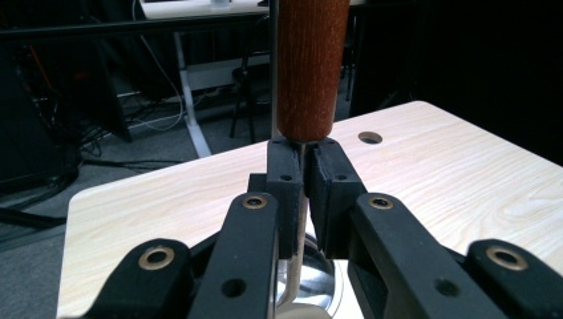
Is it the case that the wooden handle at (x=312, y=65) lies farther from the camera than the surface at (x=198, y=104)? no
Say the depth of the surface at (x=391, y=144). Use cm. About 58.8 centimeters from the camera.
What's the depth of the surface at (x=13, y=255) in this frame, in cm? The surface at (x=13, y=255) sits about 110.8 centimeters away.
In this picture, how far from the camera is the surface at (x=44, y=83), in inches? Estimated at 64.2 inches.
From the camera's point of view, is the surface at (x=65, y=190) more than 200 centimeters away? no
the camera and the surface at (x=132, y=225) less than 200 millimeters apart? no
